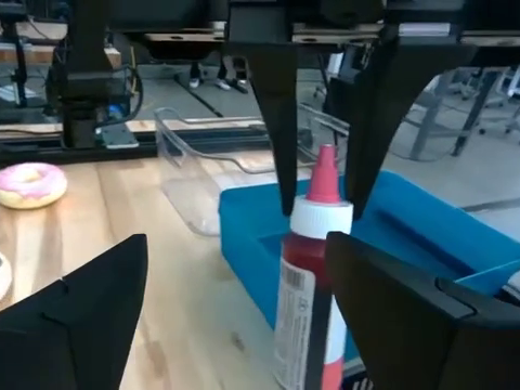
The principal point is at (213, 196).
Prompt: Give the pink-tipped plastic squeeze bottle's location relative to the fingertip point as (x, y, z) in m; axes follow the camera with x right, y down, z forward.
Response: (0.033, 0.041, 0.047)

